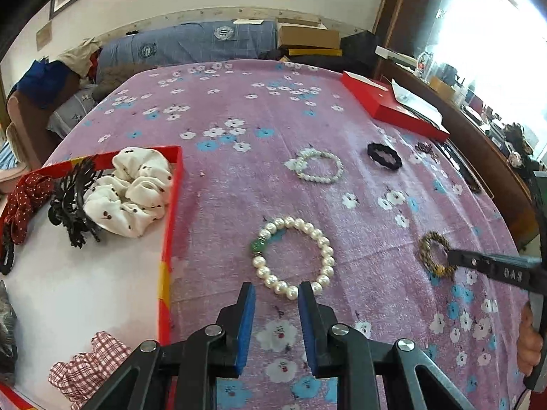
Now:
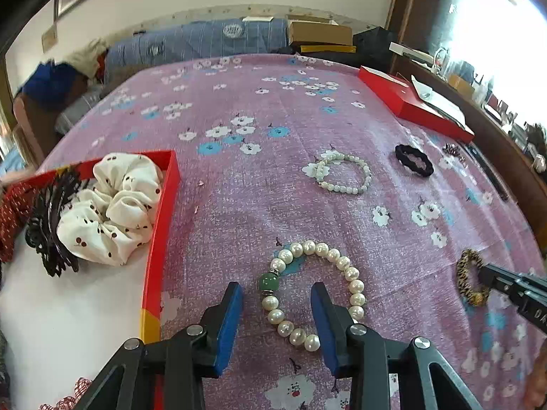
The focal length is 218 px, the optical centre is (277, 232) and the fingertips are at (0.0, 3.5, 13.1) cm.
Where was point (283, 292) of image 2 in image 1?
[269, 255]
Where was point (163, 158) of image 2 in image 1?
[172, 153]
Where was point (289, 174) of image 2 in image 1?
[273, 167]
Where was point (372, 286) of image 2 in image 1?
[341, 253]
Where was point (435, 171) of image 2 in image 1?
[404, 165]
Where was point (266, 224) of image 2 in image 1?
[255, 205]
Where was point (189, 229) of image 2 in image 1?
[193, 208]
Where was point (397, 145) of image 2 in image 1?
[369, 143]
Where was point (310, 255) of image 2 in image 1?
[289, 228]
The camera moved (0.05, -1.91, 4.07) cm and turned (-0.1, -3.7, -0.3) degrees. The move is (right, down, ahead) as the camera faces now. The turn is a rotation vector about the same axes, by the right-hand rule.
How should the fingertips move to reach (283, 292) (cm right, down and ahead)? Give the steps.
Same point in image 1: (269, 255)
Lens distortion: small
Without the rotation = (269, 255) rotated by (0.1, 3.7, 0.3) degrees = (283, 255)
Shift in y = 255 - 292 = -37 px
Pixels from centre = 255 - 232 = 23 px
Depth = (focal length * move down - pixels from centre * move ahead) / shift = (218 * (-1.91) - 23 * 4.07) / (-37) = (-416.38 - 93.61) / (-37) = -509.99 / (-37) = 13.8 cm
Right of the camera = (x - centre x) * depth / focal length = (283 - 277) * 13.8 / 218 = 0.4 cm
Down from the camera = (y - centre y) * depth / focal length = (292 - 232) * 13.8 / 218 = 3.8 cm
From the fingertips = (right, down, depth) - fingertips = (0.4, 3.8, 13.8) - (0.0, 3.5, 13.1) = (0.4, 0.3, 0.7) cm
Between the fingers? maybe
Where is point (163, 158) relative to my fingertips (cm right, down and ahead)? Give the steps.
Same point in image 1: (172, 153)
Lens distortion: large, but it has little effect on this depth
Without the rotation = (172, 153) rotated by (0.1, 3.7, 0.3) degrees = (189, 154)
Shift in x = 189 - 163 = 26 px
Pixels from centre = 189 - 277 = -88 px
Depth = (focal length * move right - pixels from centre * move ahead) / shift = (218 * 0.05 - (-88) * 4.07) / 26 = (10.9 - (-358.16)) / 26 = 369.06 / 26 = 14.2 cm
Right of the camera ≈ -8.6 cm
Down from the camera ≈ -5.6 cm
From the fingertips = (right, down, depth) - fingertips = (-8.6, -5.6, 14.2) - (0.0, 3.5, 13.1) = (-8.6, -9.1, 1.1) cm
Between the fingers? no
